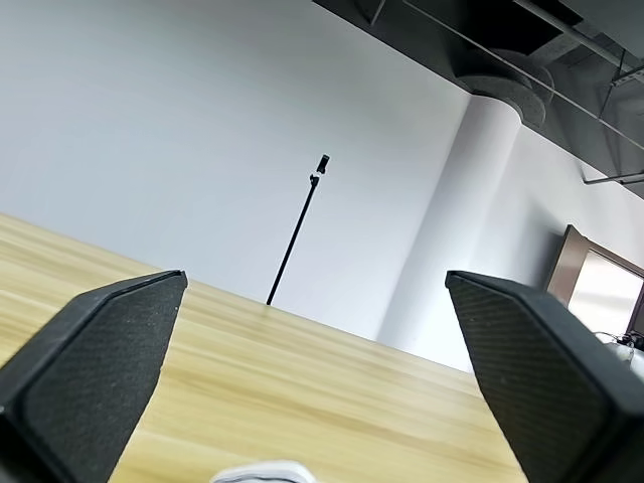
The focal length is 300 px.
If I'm looking through this camera, how far away is the spot at pixel x=499, y=336 (inches)? A rough figure will do. Say it as you would aloud.
three inches

I want to know how far the spot at pixel x=98, y=334 is from the spot at pixel x=540, y=404. Give it in inches. A rough figure will do. Say it as you would aloud.
four inches

Please tell me the depth of the spot at pixel x=550, y=432 as seen from the camera. Give it in inches. A rough figure will do. Say it as you would aloud.
two inches

